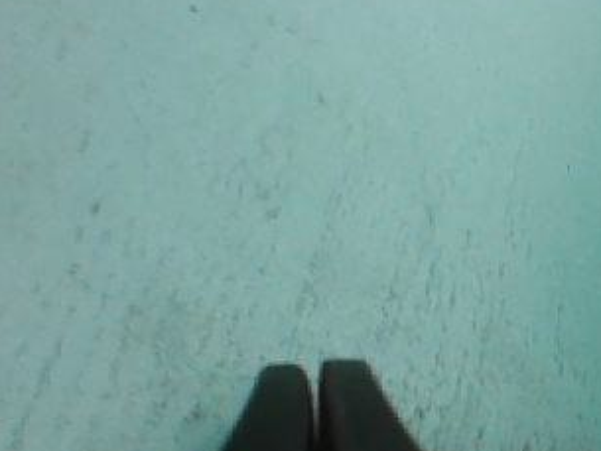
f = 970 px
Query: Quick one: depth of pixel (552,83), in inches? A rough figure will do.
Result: I'd estimate 20 inches.
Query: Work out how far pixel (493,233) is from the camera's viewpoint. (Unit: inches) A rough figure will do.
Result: Approximately 18 inches.
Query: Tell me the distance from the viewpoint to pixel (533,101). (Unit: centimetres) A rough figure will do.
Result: 49 centimetres or so.
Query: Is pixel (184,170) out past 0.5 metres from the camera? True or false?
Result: False
